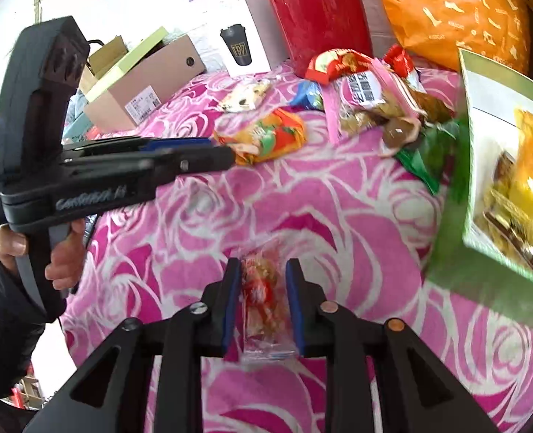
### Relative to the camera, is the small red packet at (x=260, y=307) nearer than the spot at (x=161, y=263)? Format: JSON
{"estimate": true}

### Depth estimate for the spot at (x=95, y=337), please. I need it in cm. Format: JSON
{"estimate_cm": 16.9}

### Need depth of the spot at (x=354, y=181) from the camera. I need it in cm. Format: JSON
{"estimate_cm": 16.6}

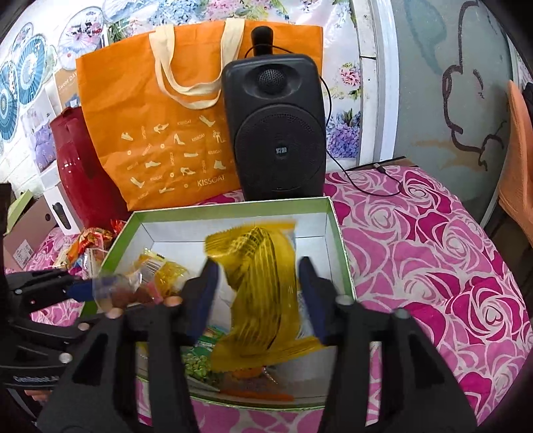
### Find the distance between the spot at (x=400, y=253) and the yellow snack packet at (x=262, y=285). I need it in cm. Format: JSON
{"estimate_cm": 22.6}

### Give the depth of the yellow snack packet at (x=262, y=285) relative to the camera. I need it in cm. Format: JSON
{"estimate_cm": 10.0}

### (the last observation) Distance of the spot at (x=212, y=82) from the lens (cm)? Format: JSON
{"estimate_cm": 21.9}

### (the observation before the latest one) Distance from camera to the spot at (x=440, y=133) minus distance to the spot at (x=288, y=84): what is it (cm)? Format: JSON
{"estimate_cm": -15.3}

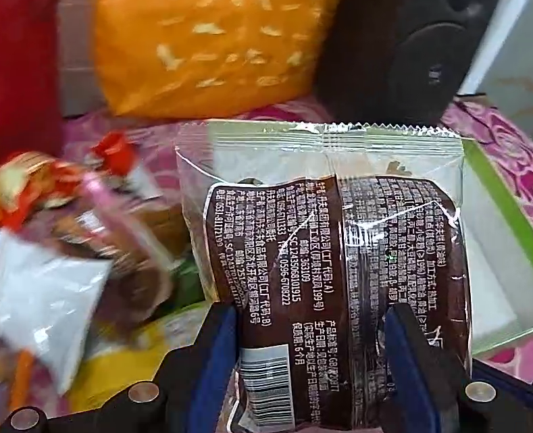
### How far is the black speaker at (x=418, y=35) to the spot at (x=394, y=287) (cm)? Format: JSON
{"estimate_cm": 30.1}

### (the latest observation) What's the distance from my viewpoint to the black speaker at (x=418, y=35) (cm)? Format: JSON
{"estimate_cm": 33.6}

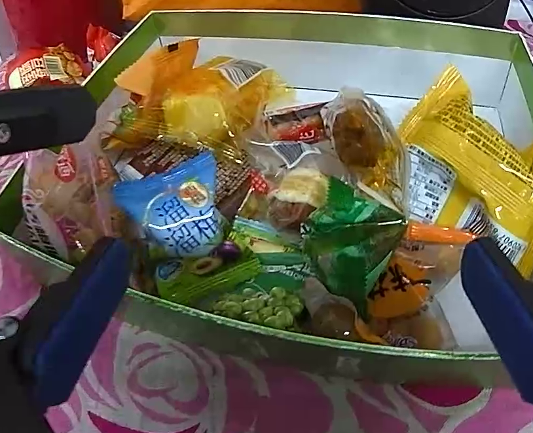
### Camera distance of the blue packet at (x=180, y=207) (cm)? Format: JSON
{"estimate_cm": 17.0}

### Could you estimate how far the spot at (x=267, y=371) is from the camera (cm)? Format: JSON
{"estimate_cm": 18.6}

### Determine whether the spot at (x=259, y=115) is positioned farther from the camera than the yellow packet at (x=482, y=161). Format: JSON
{"estimate": true}

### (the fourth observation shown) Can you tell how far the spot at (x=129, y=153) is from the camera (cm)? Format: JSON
{"estimate_cm": 24.4}

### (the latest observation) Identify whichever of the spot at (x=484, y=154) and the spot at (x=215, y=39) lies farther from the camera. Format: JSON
{"estimate": "spot at (x=215, y=39)"}

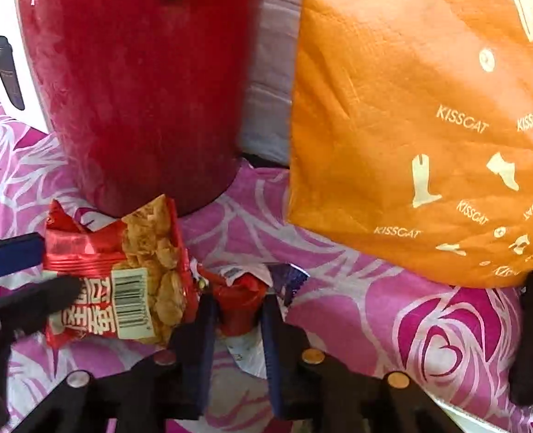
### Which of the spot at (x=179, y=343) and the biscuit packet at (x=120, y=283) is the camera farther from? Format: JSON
{"estimate": "biscuit packet at (x=120, y=283)"}

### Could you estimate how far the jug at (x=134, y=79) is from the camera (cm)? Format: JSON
{"estimate_cm": 10.6}

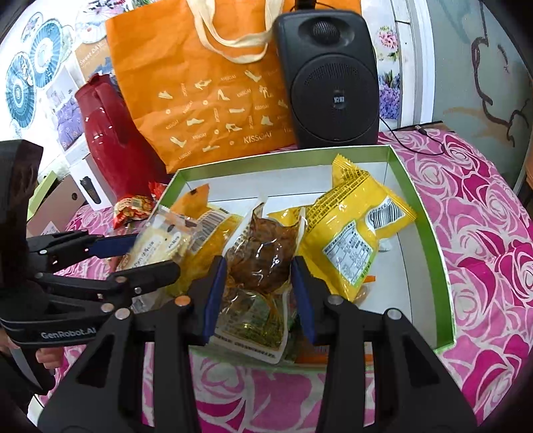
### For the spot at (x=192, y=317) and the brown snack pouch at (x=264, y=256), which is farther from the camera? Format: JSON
{"estimate": "brown snack pouch at (x=264, y=256)"}

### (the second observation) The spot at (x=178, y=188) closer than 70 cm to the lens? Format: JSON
{"estimate": true}

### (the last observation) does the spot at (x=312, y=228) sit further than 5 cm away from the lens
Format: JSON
{"estimate": true}

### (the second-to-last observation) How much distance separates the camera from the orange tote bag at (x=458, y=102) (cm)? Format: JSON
{"estimate_cm": 7.5}

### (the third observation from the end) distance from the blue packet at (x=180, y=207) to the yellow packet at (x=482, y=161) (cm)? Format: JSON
{"estimate_cm": 13.2}

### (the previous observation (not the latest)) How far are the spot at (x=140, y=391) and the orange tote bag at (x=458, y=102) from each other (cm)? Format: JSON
{"estimate_cm": 13.0}

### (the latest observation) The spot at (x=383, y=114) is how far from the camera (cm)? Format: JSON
{"estimate_cm": 34.6}

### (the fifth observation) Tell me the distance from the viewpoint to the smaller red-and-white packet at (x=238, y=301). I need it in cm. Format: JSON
{"estimate_cm": 10.7}

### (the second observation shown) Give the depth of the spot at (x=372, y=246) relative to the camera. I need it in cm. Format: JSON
{"estimate_cm": 24.0}

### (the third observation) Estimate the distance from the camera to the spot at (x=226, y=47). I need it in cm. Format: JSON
{"estimate_cm": 35.3}

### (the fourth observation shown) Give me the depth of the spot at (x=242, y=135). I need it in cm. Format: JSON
{"estimate_cm": 21.2}

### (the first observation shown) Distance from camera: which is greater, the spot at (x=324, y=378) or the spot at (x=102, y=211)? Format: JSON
{"estimate": "spot at (x=324, y=378)"}

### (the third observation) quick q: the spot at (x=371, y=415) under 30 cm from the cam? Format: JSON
{"estimate": true}

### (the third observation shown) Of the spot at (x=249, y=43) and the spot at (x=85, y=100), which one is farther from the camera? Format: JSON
{"estimate": "spot at (x=85, y=100)"}

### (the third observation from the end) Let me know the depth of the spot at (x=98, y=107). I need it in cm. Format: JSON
{"estimate_cm": 24.8}

